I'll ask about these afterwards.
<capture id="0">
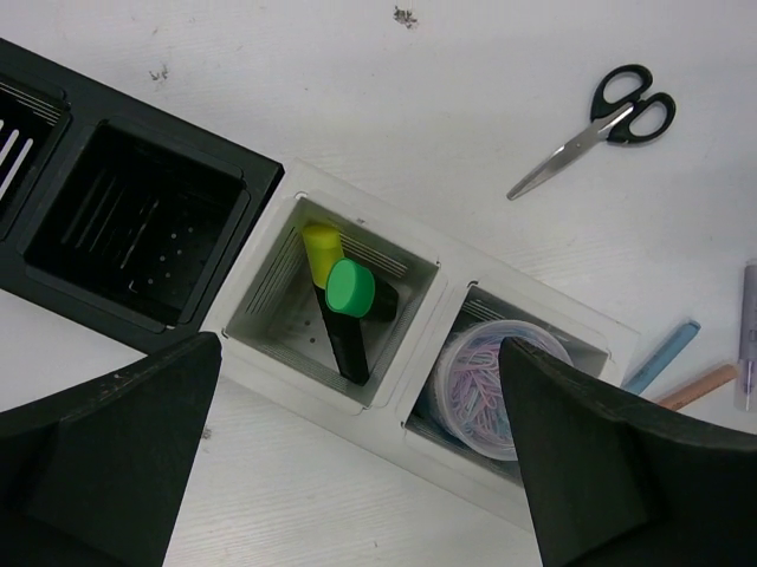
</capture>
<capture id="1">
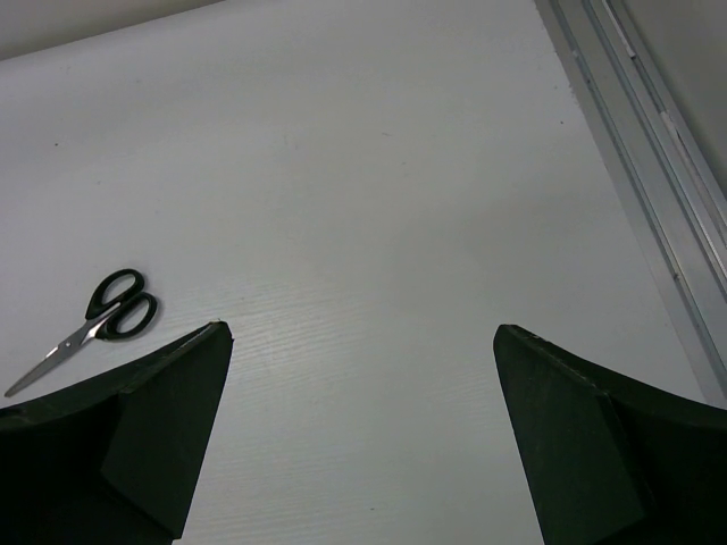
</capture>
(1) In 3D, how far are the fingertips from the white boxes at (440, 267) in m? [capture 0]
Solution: 0.080 m.
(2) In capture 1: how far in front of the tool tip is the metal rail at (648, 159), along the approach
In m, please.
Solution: 0.246 m.
